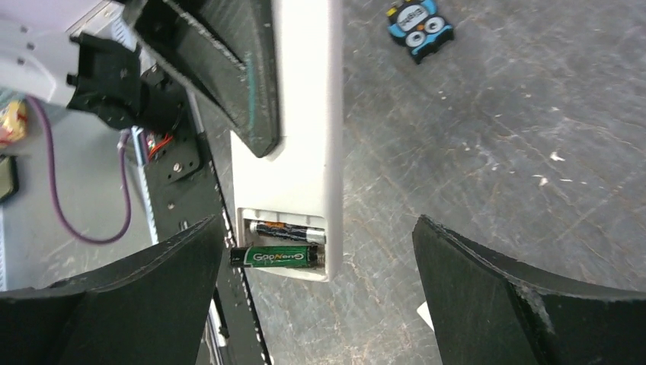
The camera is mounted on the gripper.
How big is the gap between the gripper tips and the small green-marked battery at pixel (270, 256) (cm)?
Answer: roughly 2.9 cm
